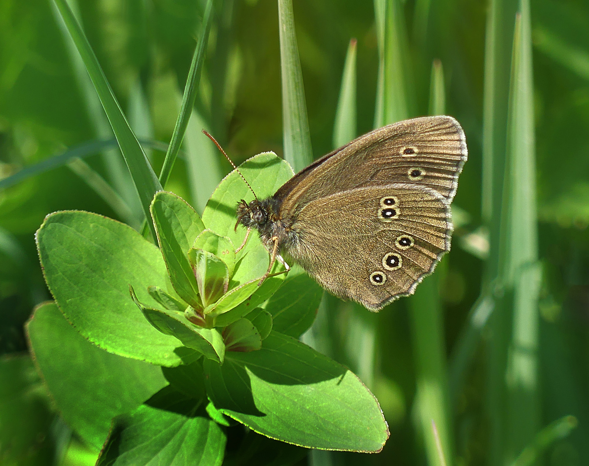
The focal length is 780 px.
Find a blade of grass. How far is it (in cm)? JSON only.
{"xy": [520, 247], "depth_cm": 9.3}
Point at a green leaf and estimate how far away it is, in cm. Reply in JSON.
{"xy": [297, 397], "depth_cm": 7.3}
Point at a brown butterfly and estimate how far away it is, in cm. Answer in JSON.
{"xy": [368, 210], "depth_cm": 9.4}
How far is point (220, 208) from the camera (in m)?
0.078
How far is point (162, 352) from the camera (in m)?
0.072
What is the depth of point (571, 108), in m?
0.122
